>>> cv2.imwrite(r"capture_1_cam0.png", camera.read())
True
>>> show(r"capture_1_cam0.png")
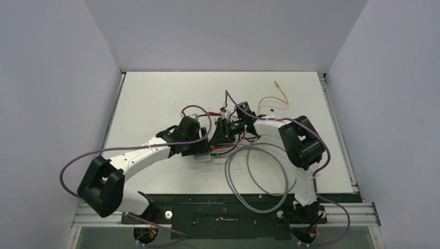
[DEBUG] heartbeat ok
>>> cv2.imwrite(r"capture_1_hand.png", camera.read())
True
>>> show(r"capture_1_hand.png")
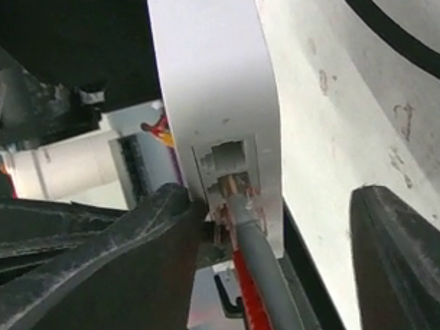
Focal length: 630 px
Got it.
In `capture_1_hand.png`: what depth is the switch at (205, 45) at Looks like 4.9 inches.
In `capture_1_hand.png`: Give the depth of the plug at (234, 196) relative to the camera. Looks like 5.8 inches.
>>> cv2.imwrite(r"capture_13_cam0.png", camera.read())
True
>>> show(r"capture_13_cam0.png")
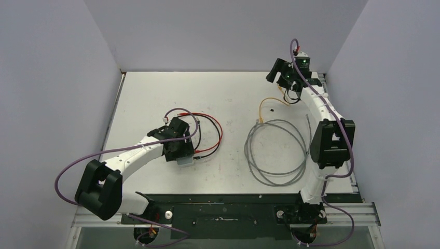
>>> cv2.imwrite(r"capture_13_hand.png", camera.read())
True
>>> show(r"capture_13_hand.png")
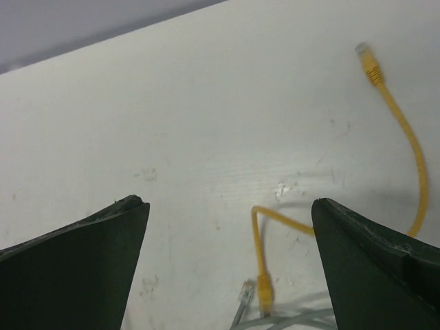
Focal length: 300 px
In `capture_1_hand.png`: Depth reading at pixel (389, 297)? 3.1 inches.
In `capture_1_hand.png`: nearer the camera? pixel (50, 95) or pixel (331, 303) Pixel (331, 303), it seems.
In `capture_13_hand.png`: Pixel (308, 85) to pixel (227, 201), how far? Looks like 6.2 inches.
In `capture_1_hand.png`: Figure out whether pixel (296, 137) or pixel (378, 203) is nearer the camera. Should be pixel (378, 203).
